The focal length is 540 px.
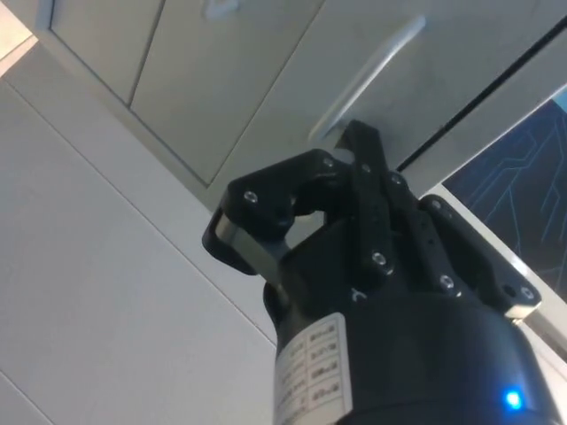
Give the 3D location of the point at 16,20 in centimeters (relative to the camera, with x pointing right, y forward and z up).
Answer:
(-24.1, 48.7, 18.1)

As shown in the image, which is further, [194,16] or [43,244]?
[43,244]

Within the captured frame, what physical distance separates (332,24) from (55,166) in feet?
3.16

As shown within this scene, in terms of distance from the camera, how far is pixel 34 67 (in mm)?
1081

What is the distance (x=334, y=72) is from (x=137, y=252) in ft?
2.95

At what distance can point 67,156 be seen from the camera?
1.07 m

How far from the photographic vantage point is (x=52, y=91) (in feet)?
3.54

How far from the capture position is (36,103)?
107.6 centimetres

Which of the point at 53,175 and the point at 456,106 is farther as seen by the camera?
the point at 53,175

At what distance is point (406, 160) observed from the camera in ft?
0.84

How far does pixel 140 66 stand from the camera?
1.104 ft

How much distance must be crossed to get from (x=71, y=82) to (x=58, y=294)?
42.0 cm

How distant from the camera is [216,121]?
12.65 inches

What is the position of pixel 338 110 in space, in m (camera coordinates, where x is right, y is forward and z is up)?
(0.025, 0.255, 0.053)

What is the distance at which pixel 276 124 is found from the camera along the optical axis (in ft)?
0.95

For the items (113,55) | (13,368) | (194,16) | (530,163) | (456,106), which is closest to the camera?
(456,106)

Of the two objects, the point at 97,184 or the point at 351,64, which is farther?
the point at 97,184

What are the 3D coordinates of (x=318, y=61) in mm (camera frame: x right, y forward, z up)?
(15, 250, 74)

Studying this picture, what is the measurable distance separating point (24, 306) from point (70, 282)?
96 mm

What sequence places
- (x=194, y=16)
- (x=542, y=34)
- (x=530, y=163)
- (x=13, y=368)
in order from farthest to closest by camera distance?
(x=530, y=163) > (x=13, y=368) > (x=194, y=16) > (x=542, y=34)

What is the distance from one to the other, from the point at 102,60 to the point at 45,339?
0.84 meters

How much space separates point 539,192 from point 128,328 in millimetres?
2026

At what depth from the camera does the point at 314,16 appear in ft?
0.78
